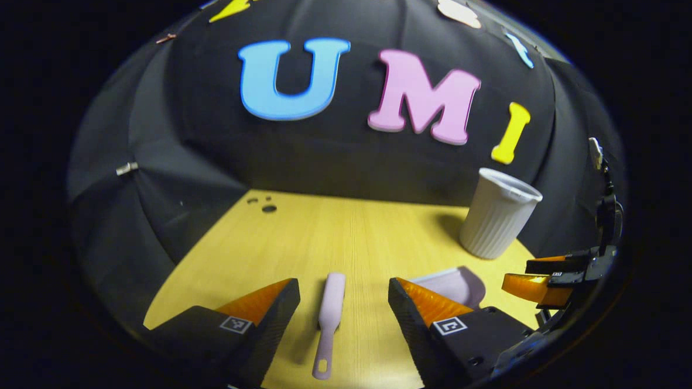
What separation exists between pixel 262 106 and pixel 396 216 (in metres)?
0.611

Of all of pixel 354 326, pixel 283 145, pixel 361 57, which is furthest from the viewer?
pixel 283 145

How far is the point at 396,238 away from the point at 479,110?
0.573 metres

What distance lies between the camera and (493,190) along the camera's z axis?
367 millimetres

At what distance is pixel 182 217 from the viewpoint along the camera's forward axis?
519mm

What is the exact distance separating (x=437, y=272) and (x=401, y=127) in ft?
1.584

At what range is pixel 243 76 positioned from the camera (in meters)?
0.388

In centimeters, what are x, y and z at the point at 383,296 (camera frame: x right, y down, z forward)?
(8.0, 24.4, 33.8)

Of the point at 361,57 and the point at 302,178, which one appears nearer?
the point at 361,57

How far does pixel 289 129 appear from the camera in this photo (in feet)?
1.781

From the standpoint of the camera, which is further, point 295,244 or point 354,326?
point 295,244

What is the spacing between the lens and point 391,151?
59.0 centimetres

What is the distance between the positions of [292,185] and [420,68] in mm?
629

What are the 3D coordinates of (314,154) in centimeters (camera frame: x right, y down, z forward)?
(-10.5, -15.2, 60.0)

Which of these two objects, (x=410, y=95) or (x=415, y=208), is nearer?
(x=410, y=95)

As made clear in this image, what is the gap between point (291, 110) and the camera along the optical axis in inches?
18.90

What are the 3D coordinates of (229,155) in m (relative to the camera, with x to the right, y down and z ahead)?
(-0.428, -0.167, 0.583)

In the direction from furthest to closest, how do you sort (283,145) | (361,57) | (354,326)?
(283,145) → (361,57) → (354,326)

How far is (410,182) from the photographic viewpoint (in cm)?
65.7

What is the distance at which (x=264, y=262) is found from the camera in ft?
1.306

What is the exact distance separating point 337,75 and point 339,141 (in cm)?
24.2

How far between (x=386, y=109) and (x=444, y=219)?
1.647 feet

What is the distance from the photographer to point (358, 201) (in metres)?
0.733
